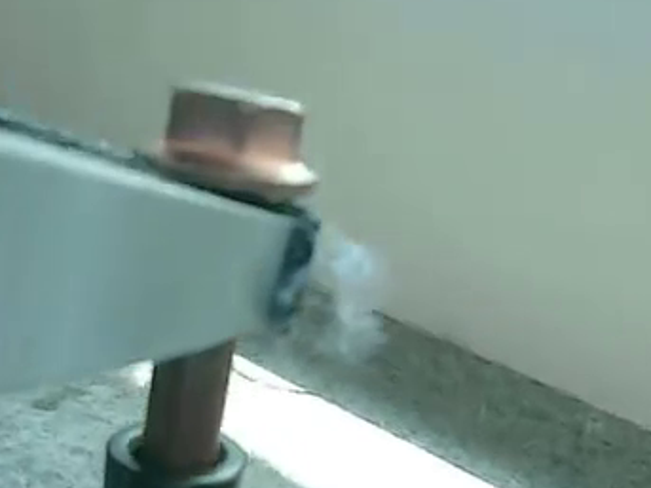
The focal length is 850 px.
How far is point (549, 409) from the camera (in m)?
0.451
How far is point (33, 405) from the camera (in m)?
0.380
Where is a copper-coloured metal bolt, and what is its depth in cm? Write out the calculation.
Location: (230, 137)
Endpoints: (168, 125), (300, 155)
Size in the image = sqrt((300 - 168)^2 + (155 - 125)^2) = 135 px
True size: about 1.7 cm
Distance = focal length * true size / size in the image = 850 * 1.7 / 135 = 10.7 cm
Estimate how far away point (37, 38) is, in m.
0.633
